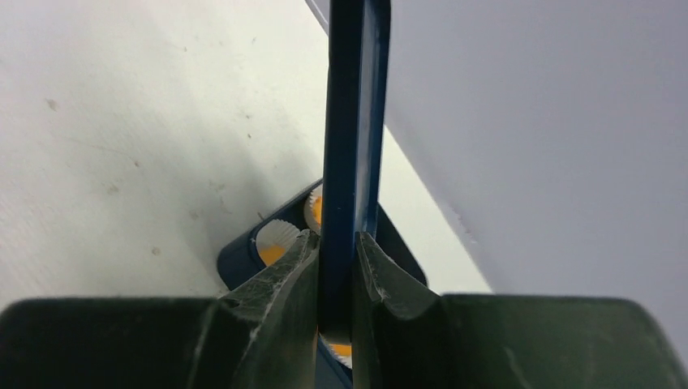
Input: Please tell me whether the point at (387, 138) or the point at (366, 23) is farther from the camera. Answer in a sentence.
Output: Of the point at (387, 138) and the point at (366, 23), the one farther from the camera is the point at (387, 138).
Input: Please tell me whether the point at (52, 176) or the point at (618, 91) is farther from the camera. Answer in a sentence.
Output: Of the point at (52, 176) and the point at (618, 91), the one farther from the camera is the point at (618, 91).
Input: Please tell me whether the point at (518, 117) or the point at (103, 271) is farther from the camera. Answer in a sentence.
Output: Of the point at (518, 117) and the point at (103, 271), the one farther from the camera is the point at (518, 117).
